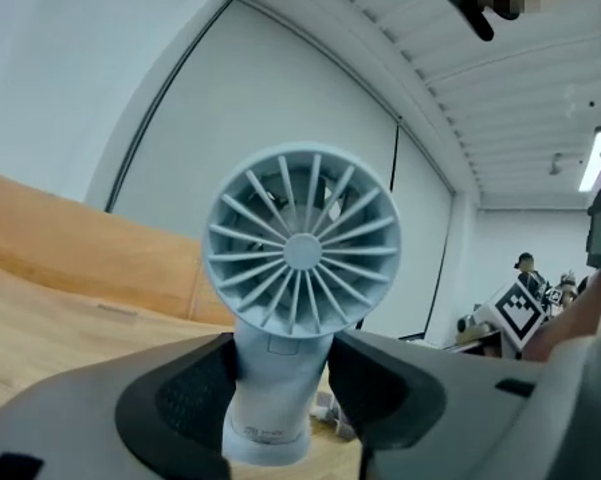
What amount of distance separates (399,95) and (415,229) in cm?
130.4

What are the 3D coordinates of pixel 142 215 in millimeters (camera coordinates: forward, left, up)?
(718, 676, 106)

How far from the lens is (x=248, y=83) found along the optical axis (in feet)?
3.070

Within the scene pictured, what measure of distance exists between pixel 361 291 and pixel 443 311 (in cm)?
329.8

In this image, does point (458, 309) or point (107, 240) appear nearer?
point (107, 240)

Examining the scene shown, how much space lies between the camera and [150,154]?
71.2cm

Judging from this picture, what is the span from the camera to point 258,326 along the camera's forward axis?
0.066 meters

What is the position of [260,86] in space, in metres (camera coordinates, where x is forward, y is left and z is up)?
(0.976, 0.209, 0.885)

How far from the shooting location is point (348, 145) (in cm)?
137.5

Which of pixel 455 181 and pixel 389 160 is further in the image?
pixel 455 181

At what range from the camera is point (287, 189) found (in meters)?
0.067

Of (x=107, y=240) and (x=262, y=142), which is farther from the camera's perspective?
(x=262, y=142)

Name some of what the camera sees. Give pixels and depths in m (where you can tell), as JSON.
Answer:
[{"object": "fan", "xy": [302, 243], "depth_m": 0.069}, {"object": "table", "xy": [6, 337]}]

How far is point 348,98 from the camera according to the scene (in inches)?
53.86

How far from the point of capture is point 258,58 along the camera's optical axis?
94.6 cm

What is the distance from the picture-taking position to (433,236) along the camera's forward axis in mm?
2314

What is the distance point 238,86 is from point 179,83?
31.5cm

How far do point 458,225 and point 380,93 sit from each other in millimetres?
2216
